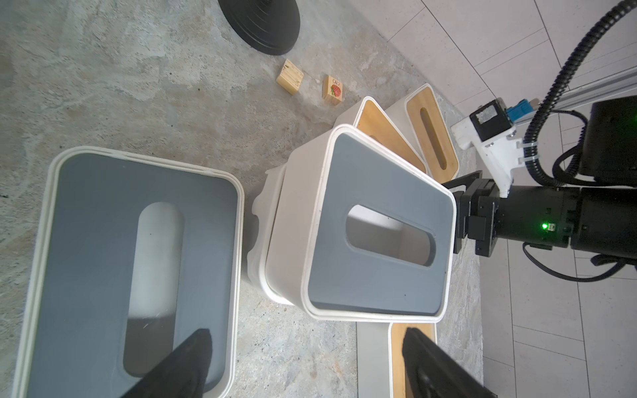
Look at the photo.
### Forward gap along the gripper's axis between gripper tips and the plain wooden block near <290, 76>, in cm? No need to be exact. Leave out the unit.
28

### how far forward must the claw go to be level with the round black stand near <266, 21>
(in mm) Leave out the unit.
292

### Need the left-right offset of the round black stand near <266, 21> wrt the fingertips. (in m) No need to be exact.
left by 0.05

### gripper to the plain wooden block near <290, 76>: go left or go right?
left

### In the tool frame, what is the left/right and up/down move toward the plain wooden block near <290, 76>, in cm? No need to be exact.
left by 2 and up by 10

